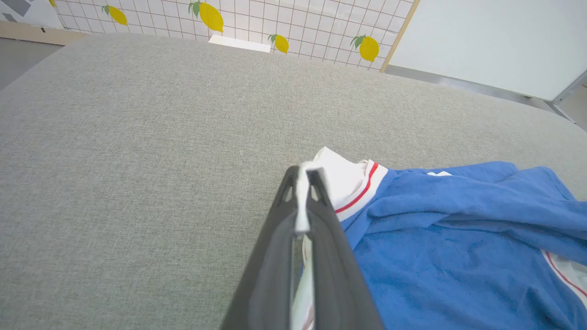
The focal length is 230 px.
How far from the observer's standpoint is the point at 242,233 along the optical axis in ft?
0.60

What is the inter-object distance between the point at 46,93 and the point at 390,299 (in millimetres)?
419

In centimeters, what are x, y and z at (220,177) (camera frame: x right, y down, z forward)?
(-6.7, 2.0, 20.9)

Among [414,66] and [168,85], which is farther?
[414,66]

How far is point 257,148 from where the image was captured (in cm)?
23.6

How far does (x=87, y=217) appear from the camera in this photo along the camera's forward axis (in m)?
0.17

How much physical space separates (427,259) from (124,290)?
238mm

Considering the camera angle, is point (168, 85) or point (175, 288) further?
point (168, 85)

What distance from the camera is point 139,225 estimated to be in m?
0.17

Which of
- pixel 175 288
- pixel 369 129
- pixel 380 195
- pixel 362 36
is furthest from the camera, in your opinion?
pixel 362 36

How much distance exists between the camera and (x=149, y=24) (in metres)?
0.81

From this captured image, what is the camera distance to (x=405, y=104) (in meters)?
0.35

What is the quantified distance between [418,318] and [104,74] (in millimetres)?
424

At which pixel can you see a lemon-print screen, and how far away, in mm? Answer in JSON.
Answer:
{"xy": [238, 18], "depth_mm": 797}

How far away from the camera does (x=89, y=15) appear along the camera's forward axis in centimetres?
78.8

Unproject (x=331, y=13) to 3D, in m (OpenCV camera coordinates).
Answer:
(0.138, -0.506, 0.780)

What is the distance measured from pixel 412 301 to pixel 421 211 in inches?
2.79

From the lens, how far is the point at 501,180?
0.25 metres
